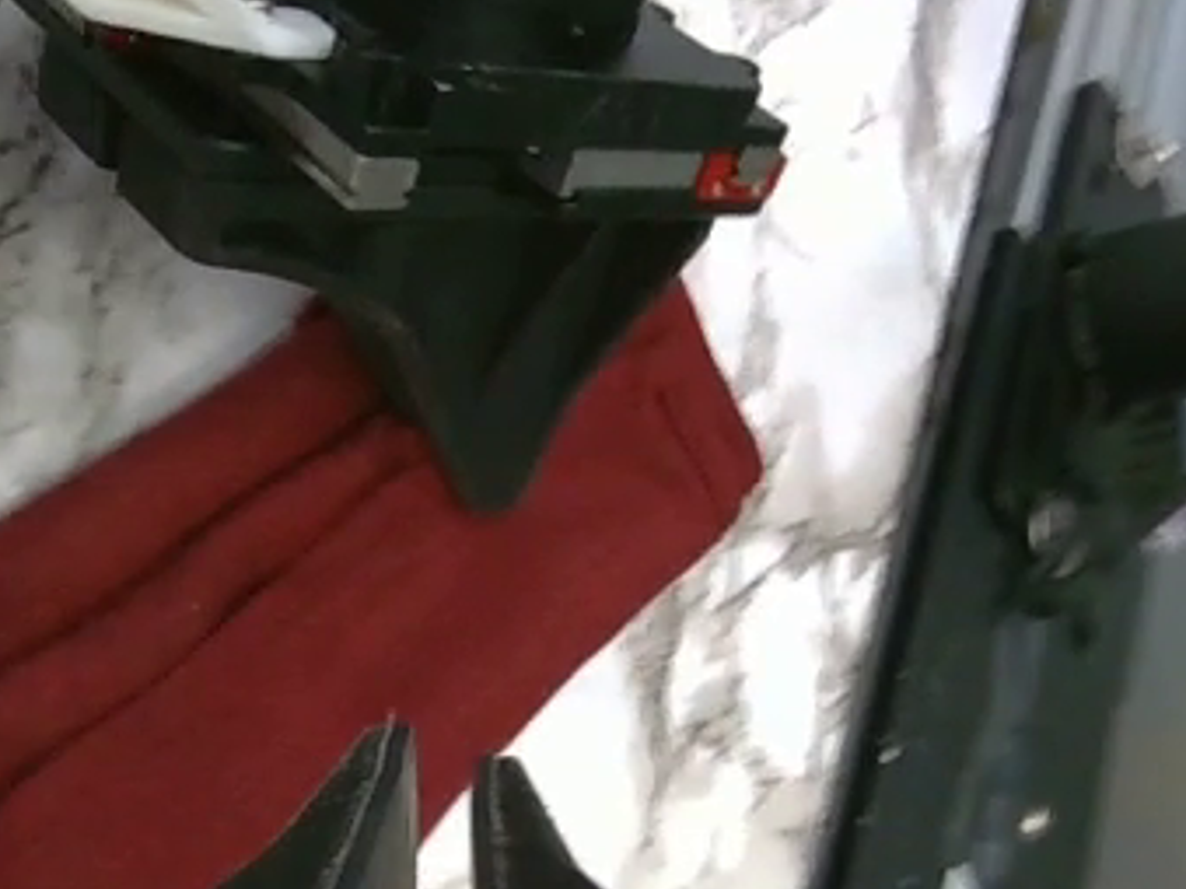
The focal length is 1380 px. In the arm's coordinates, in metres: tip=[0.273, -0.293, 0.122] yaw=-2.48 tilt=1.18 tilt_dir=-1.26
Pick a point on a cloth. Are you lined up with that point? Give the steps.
Cloth: at (47, 736)
Going straight down, the gripper lands at: (83, 806)
Gap right in the image ~ -0.006 m
Gap up in the image ~ 0.011 m
Image right, in the arm's axes = (cos(yaw), sin(yaw)) = (cos(-2.48), sin(-2.48)) = (-0.789, -0.614)
Image up, in the arm's axes = (-sin(yaw), cos(yaw)) = (0.614, -0.789)
Move = gap right * image right + gap up * image up = -0.006 * (-0.789, -0.614) + 0.011 * (0.614, -0.789) = (0.011, -0.005) m
Target = tip + move = (0.273, -0.293) + (0.011, -0.005) = (0.284, -0.298) m
Distance to move = sqrt(0.011**2 + (-0.005)**2) = 0.012 m
Lined up (within 0.02 m)? 0.012 < 0.02, so yes
